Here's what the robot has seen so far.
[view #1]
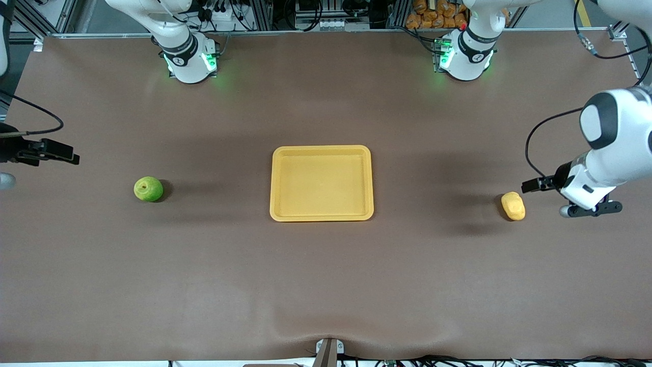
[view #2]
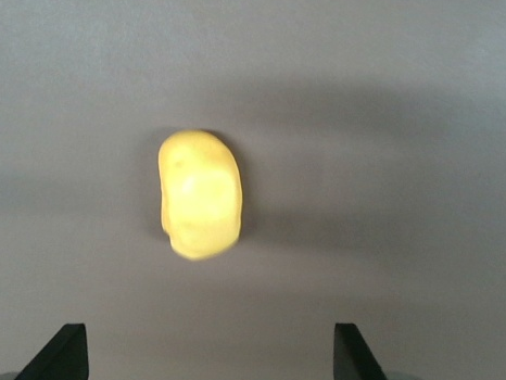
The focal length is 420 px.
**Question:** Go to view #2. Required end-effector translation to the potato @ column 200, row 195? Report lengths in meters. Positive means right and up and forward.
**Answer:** [-0.013, +0.051, +0.102]

